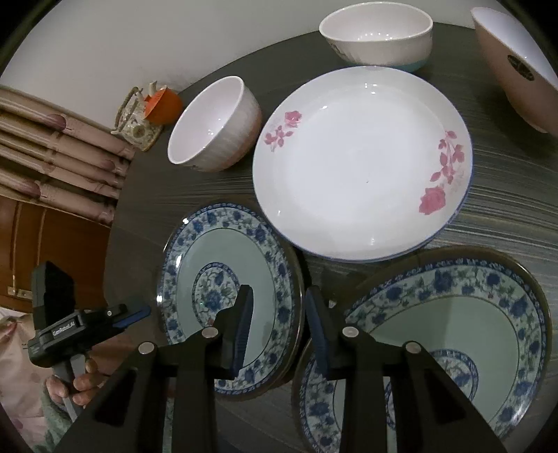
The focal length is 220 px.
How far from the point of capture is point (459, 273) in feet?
0.299

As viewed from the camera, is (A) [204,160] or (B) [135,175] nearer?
(A) [204,160]

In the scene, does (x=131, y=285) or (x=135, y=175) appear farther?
(x=135, y=175)

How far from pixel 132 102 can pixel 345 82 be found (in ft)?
1.572

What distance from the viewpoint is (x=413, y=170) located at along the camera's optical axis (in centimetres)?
12.5

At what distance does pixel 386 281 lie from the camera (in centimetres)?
11.0

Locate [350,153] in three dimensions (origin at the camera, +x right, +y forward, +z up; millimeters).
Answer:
(56, 154, 64)

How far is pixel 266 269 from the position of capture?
0.165 meters

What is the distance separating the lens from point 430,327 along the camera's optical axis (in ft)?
0.332

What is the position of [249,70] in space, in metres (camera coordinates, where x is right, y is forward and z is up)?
(-0.047, 0.273, 0.268)

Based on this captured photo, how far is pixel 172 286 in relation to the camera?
22.0 centimetres

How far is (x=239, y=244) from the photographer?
0.610 ft

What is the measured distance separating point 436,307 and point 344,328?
0.075m

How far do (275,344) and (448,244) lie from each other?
14.1 centimetres

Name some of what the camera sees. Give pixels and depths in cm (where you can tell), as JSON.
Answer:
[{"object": "teapot", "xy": [136, 122], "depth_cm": 35.4}, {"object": "rose plate", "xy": [359, 160], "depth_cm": 15.0}, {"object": "small blue floral plate", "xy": [227, 251], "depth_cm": 19.3}, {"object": "pink bowl", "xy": [515, 66]}, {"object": "white ribbed bowl", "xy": [216, 125]}]

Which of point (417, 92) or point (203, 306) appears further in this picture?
point (203, 306)

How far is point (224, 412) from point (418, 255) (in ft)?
0.790

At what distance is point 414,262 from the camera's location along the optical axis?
0.103 metres
